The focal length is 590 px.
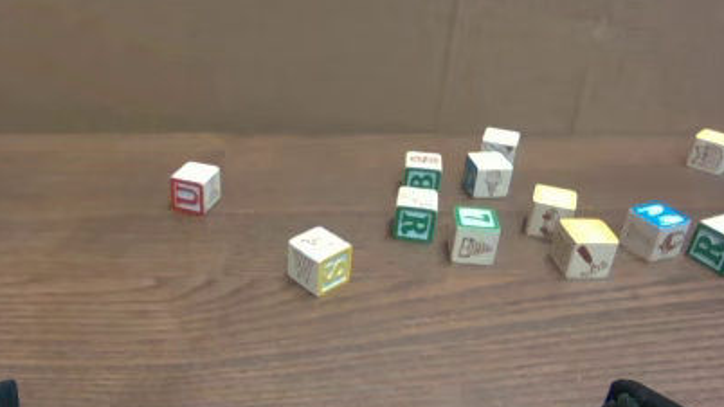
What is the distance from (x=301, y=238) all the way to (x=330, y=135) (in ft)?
0.828

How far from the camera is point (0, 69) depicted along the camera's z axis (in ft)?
1.912

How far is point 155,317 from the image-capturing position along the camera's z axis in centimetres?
35.4

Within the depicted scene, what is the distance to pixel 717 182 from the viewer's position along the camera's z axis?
58.0 centimetres

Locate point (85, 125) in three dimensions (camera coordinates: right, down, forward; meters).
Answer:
(-0.309, -0.088, 0.620)

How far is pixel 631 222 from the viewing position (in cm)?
46.2

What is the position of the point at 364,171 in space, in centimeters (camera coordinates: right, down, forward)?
(0.1, -2.9, 55.1)

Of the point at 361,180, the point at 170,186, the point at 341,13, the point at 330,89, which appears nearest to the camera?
the point at 170,186

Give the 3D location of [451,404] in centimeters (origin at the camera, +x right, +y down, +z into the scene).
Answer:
(4.6, 10.7, 31.9)

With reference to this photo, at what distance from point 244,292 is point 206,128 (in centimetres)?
30.1

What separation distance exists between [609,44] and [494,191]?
0.746 feet

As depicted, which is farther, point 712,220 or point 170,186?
point 170,186

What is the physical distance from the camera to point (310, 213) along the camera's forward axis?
1.576ft

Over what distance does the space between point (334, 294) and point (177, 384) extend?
121 mm

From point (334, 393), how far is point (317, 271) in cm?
8.5

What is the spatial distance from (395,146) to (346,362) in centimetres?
31.1

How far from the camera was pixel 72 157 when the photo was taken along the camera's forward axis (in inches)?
21.17

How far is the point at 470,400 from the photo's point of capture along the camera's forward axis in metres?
0.323

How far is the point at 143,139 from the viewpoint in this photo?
1.922ft

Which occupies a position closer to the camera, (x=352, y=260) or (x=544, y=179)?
(x=352, y=260)

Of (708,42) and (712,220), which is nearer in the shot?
(712,220)

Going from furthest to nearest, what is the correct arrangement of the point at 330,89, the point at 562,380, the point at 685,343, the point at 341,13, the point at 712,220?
the point at 330,89
the point at 341,13
the point at 712,220
the point at 685,343
the point at 562,380

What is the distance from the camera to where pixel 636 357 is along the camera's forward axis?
36.4cm
